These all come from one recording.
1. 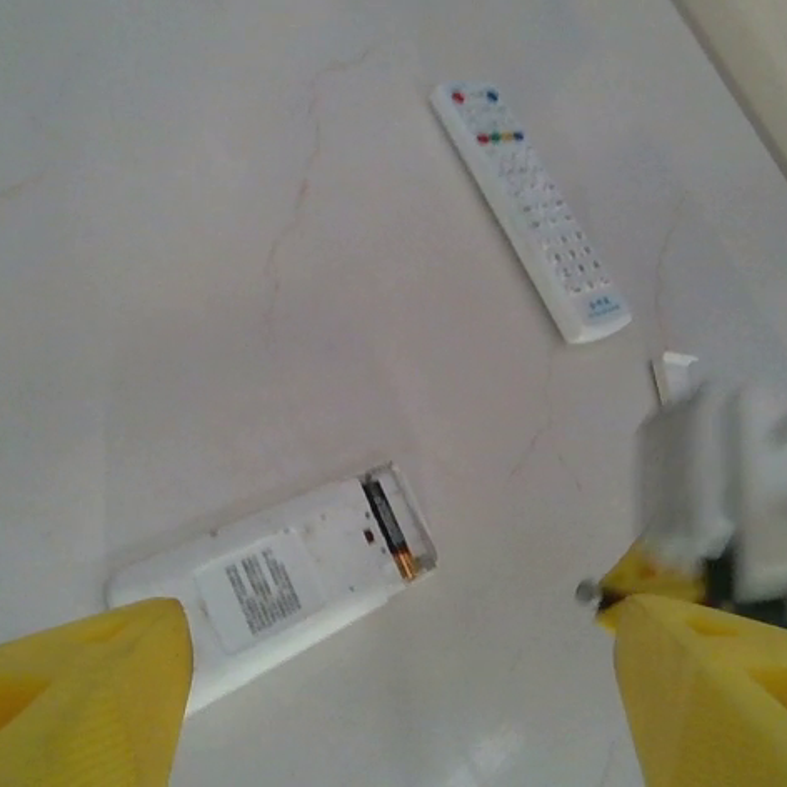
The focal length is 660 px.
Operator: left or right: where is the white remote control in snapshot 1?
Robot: right
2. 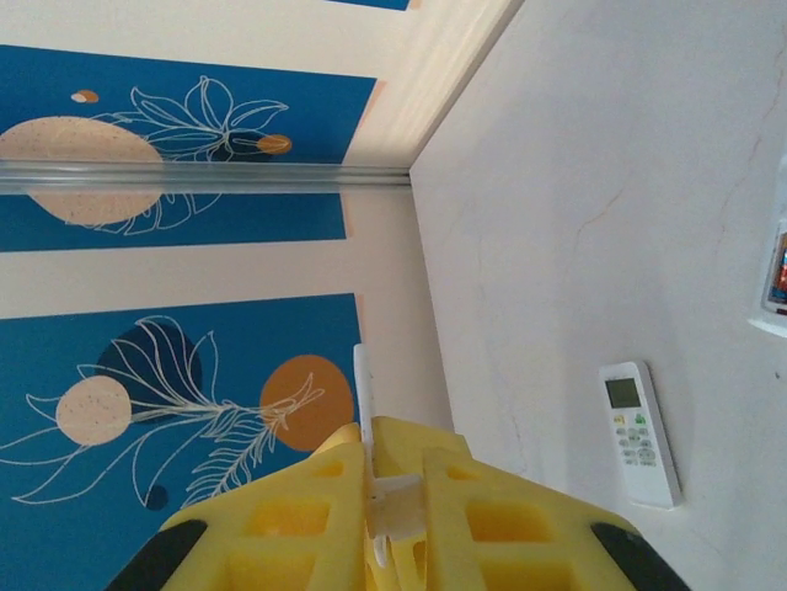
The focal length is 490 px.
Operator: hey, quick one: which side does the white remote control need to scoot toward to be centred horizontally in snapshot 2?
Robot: left
